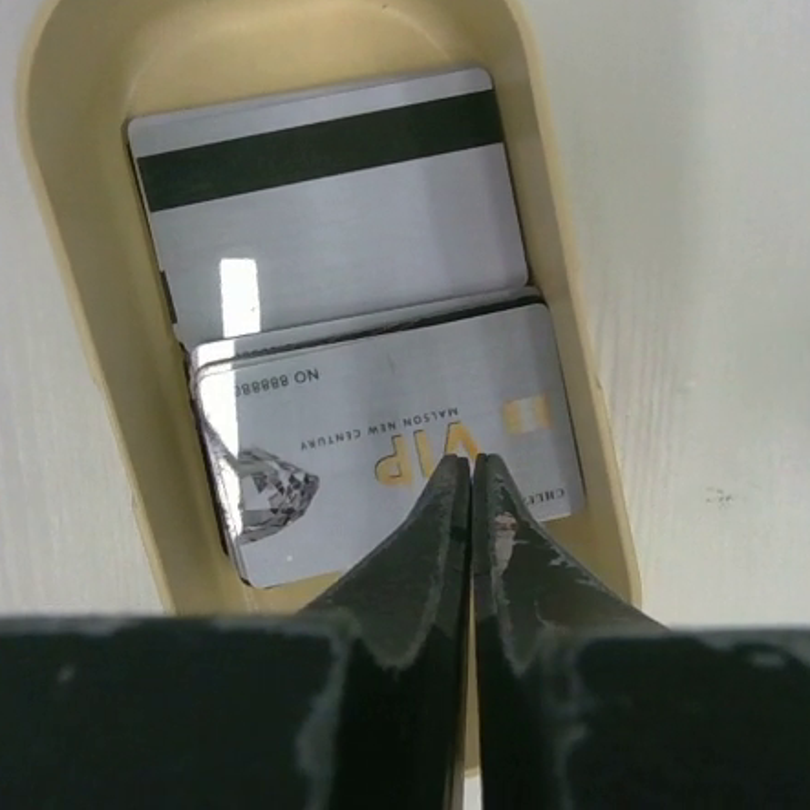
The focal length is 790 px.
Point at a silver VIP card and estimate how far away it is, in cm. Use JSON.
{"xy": [337, 417], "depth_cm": 19.0}
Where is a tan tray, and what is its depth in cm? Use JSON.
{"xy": [192, 19], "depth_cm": 18.4}
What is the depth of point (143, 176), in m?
0.18
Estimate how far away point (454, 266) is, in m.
0.19
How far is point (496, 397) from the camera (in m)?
0.19
